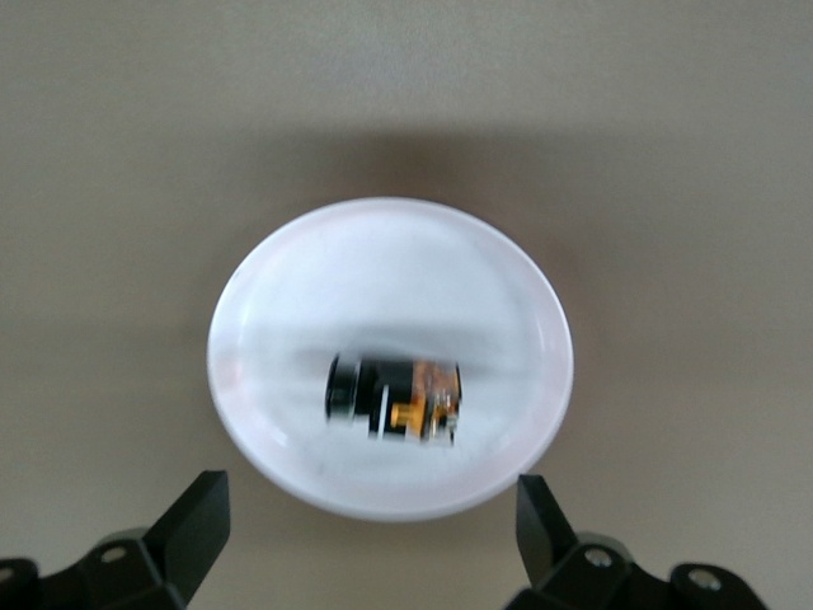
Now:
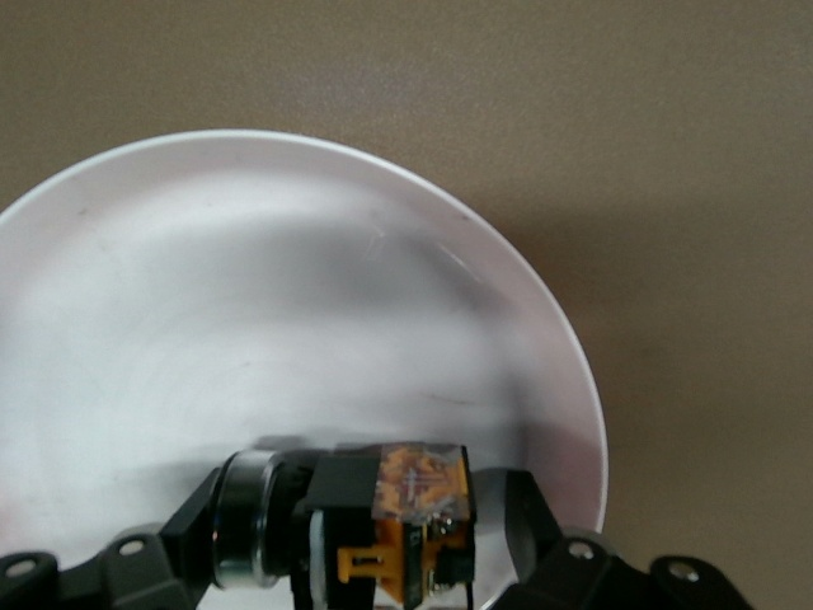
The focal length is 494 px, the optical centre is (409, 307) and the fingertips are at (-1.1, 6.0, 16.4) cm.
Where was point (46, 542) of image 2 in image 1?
[253, 384]
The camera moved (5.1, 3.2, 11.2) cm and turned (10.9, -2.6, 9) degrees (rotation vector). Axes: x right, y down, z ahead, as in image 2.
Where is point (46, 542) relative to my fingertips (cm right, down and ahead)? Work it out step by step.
Match in image 1: (253, 384)
Lens distortion: small
Without the rotation = (253, 384) rotated by (-10.9, 2.6, -9) degrees = (292, 506)
Parallax in x = 292 - 46 = 246 px
Pixels from centre = 292 - 409 = -117 px
Depth = (focal length * move right - pixels from centre * move ahead) / parallax = (494 * 5.1 - (-117) * 11.2) / 246 = (2519.4 - (-1310.4)) / 246 = 3829.8 / 246 = 15.6 cm
Right of the camera: about -11.6 cm
Down from the camera: about 7.5 cm
Offset = (right, down, depth) - fingertips = (-11.6, 7.5, 15.6) - (-1.1, 6.0, 16.4) = (-10.5, 1.5, -0.8) cm
Between the fingers? no
